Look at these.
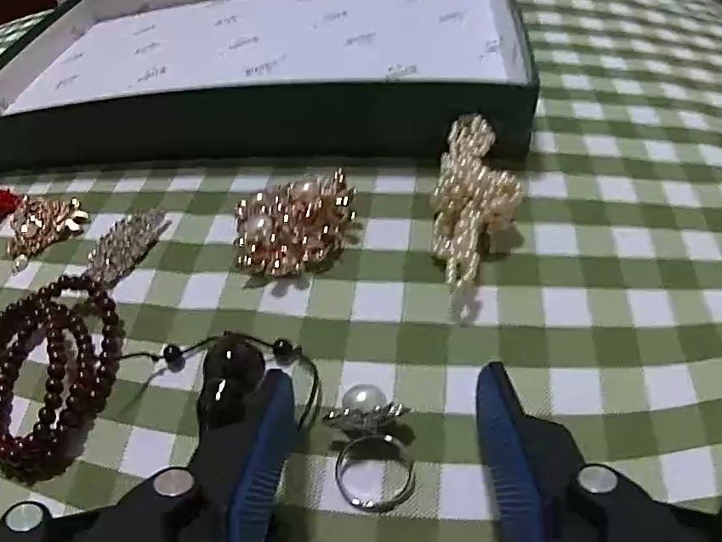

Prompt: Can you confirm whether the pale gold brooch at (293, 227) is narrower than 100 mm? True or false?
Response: true

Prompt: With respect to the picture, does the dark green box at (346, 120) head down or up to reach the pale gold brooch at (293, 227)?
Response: down

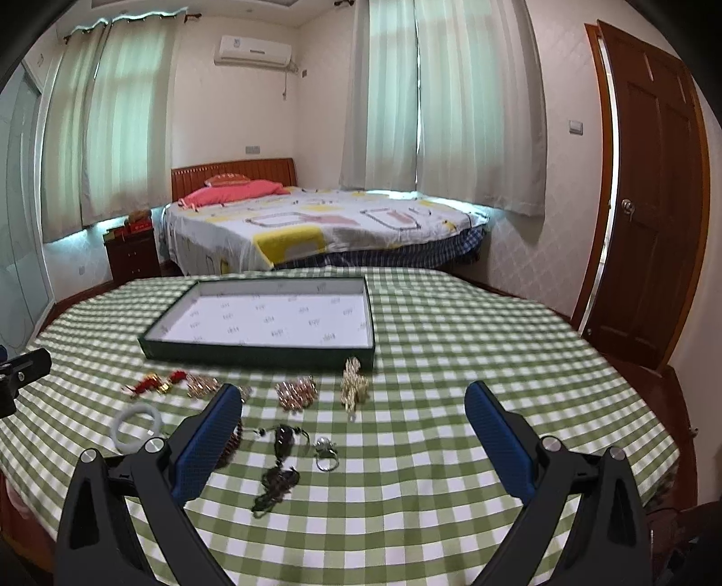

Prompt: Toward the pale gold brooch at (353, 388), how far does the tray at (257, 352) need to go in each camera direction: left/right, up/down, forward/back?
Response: right: 112 mm / down: 31 mm / back: 33 mm

